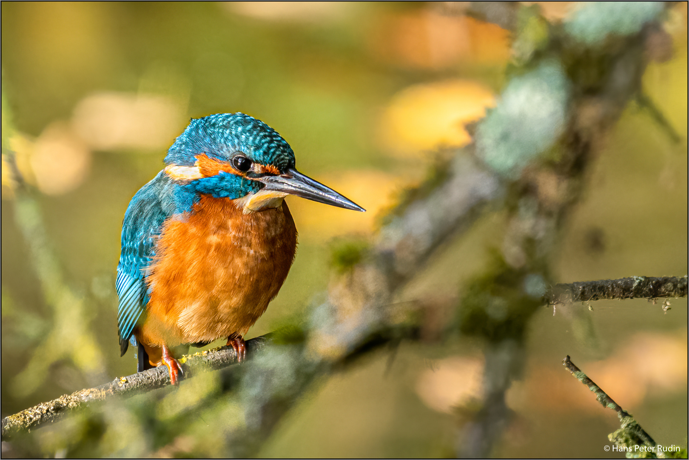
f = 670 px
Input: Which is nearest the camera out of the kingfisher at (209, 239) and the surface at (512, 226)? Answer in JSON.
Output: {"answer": "kingfisher at (209, 239)"}
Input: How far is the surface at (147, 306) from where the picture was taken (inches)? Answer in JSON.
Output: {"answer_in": 10.3}
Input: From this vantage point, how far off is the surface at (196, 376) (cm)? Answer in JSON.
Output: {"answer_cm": 24.5}
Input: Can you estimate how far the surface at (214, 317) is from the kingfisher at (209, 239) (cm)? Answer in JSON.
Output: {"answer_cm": 2.9}
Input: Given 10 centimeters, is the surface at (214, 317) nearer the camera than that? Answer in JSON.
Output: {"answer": false}
